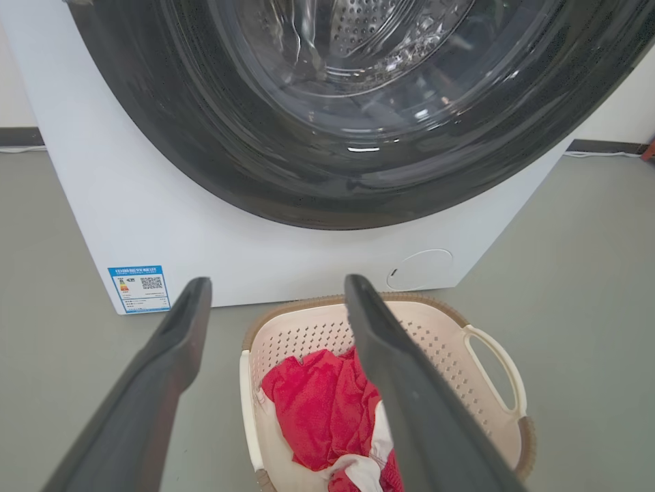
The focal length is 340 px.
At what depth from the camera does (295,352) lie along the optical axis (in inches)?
18.70

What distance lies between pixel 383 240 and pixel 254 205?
223 millimetres

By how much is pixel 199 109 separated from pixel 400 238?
0.34 m

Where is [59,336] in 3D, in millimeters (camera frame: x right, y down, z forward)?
(-412, 141, 456)

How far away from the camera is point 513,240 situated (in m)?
0.84

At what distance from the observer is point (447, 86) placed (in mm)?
353

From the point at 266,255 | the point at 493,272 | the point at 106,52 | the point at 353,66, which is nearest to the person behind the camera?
the point at 106,52

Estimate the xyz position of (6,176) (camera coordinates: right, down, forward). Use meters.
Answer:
(-0.746, -0.161, 0.656)

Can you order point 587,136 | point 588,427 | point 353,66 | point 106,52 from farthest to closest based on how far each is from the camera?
1. point 587,136
2. point 588,427
3. point 353,66
4. point 106,52

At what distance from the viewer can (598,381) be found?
2.007 feet

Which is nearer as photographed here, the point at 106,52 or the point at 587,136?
the point at 106,52

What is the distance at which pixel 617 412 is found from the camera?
1.897 feet

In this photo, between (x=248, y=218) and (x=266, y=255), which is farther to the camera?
(x=266, y=255)

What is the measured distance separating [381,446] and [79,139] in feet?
1.48

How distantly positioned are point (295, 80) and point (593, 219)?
3.251 ft

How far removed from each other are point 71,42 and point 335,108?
0.771 feet

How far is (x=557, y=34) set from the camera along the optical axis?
307 millimetres

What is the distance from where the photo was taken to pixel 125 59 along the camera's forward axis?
0.704 feet

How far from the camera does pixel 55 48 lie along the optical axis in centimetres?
21.5

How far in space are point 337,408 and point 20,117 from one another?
100.8cm

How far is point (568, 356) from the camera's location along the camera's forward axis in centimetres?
63.6

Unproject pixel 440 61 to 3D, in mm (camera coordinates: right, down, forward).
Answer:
(113, -187, 344)

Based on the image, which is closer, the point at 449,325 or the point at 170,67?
the point at 170,67
